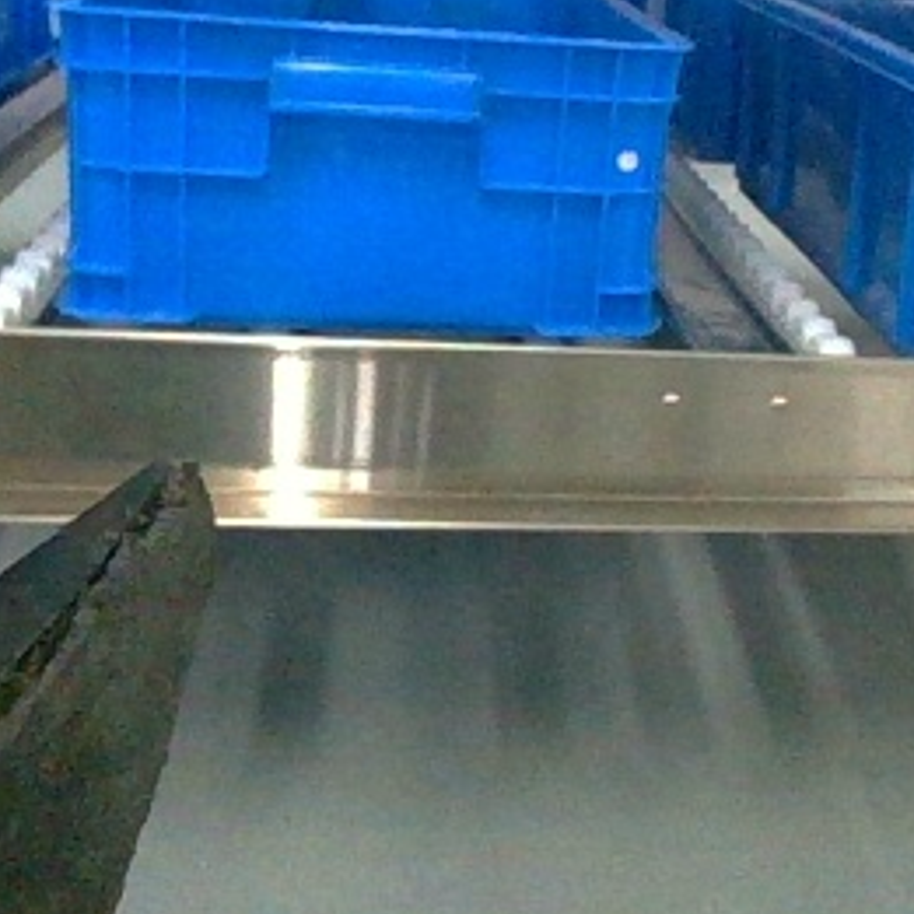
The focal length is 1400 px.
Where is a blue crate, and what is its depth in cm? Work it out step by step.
Location: (323, 141)
Edges: (70, 131), (662, 151)
Size in pixels = sqrt((662 - 70)**2 + (151 - 131)**2) = 592 px
Physical size ~ 30.5 cm
Depth = focal length * physical size / size in pixels = 1400 * 30.5 / 592 = 72.1 cm
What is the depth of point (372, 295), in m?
0.76
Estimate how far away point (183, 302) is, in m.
0.74
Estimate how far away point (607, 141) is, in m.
0.76
